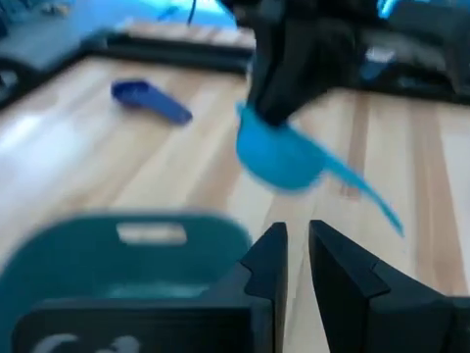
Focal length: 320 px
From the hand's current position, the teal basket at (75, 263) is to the left.
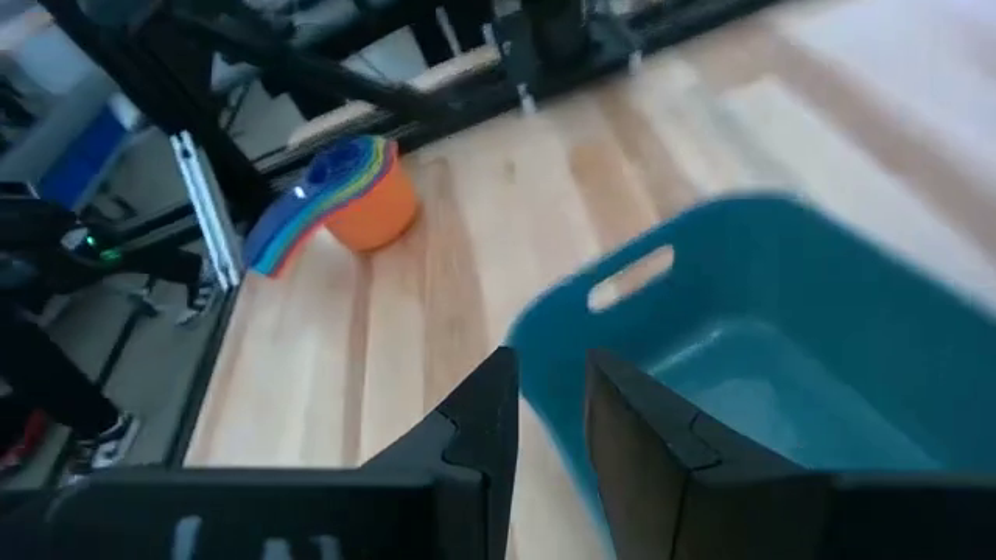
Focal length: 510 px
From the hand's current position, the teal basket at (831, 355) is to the right.
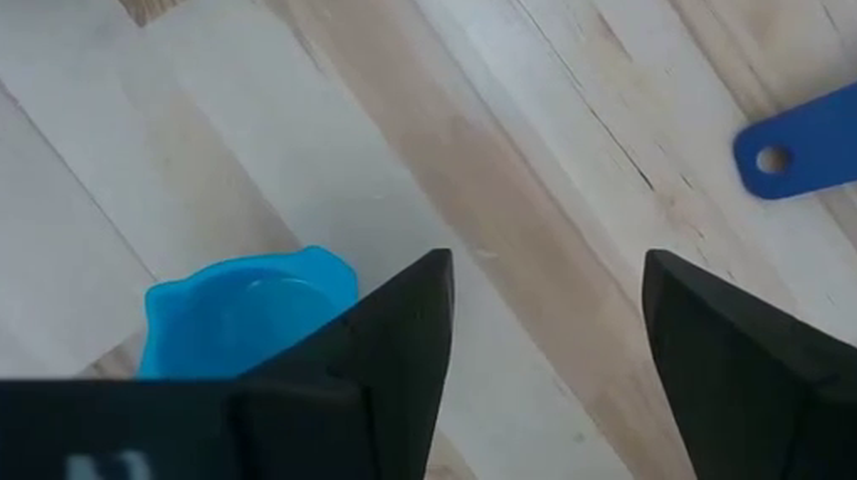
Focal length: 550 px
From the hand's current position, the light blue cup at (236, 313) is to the left.
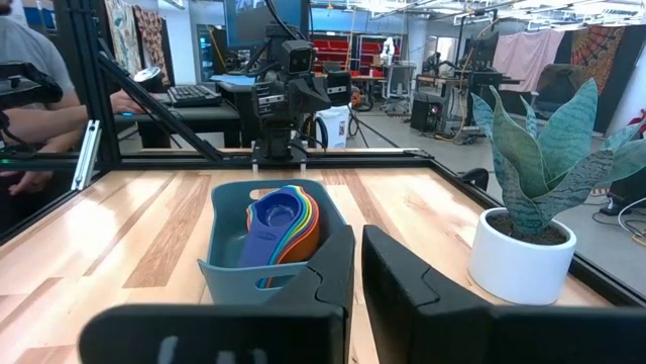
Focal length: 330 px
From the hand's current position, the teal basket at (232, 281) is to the left.
